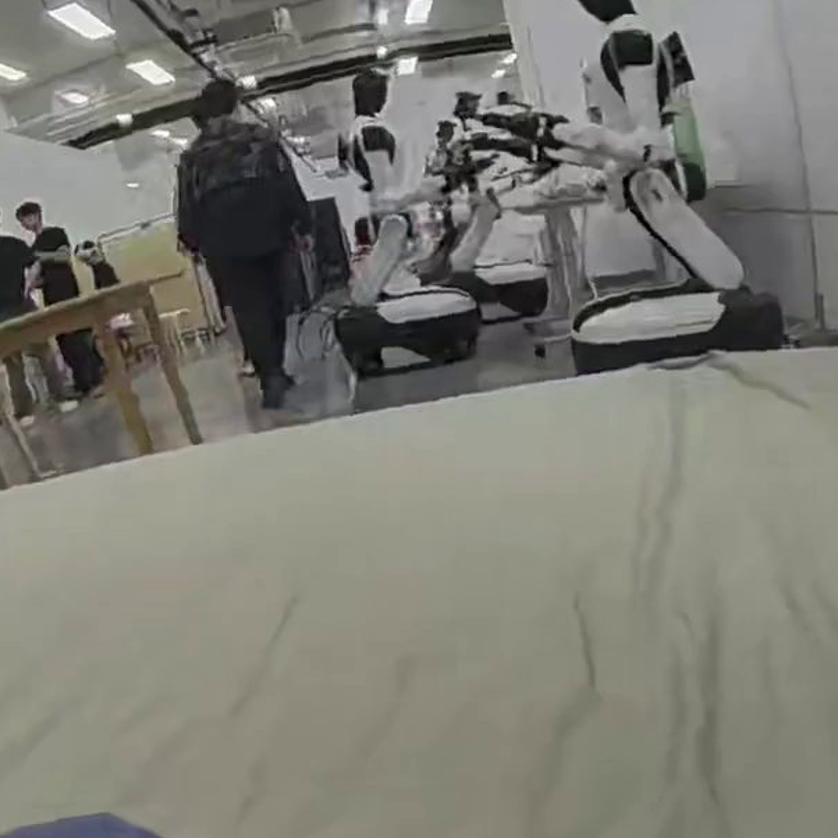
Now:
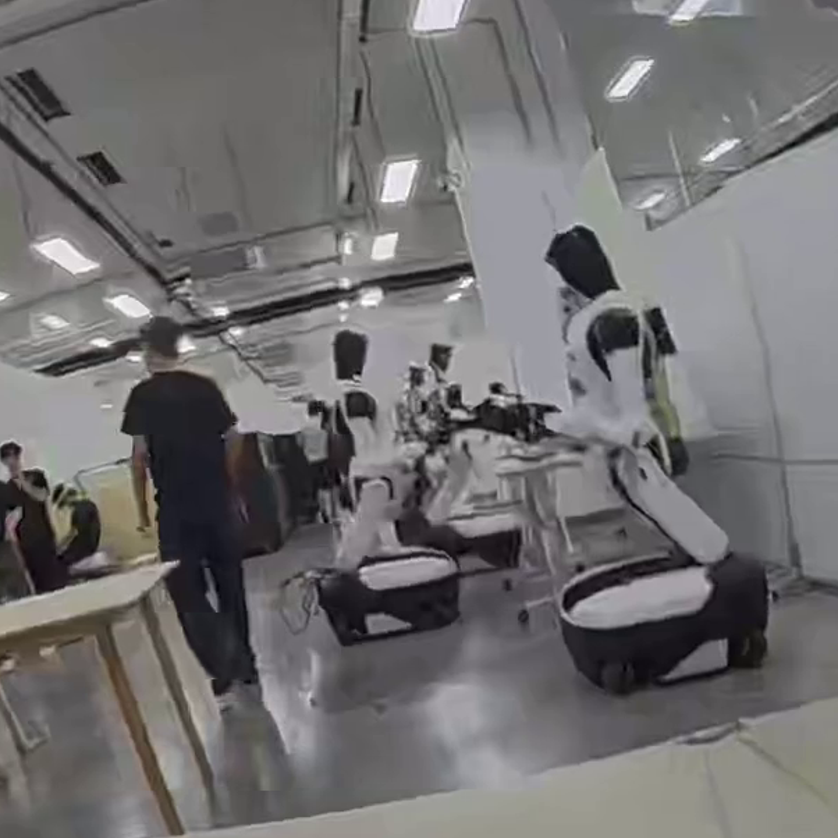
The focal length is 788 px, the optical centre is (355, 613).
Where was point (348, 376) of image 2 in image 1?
[367, 113]
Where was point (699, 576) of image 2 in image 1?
[711, 300]
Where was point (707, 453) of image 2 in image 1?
[734, 201]
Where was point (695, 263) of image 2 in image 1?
[729, 18]
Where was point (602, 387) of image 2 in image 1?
[616, 108]
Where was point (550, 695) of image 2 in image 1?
hidden
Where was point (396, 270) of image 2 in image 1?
[431, 38]
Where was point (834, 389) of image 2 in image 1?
out of view
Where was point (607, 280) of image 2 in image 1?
[623, 5]
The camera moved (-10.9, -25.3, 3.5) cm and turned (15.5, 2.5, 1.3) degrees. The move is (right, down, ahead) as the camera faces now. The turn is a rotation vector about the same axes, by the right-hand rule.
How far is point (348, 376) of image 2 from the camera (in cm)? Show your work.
Same point in image 1: (367, 113)
Lens distortion: too large to triangulate
Depth by eye ≈ 375.9 cm
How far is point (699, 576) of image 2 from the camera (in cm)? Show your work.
Same point in image 1: (711, 300)
Lens distortion: too large to triangulate
Depth by eye ≈ 239.1 cm
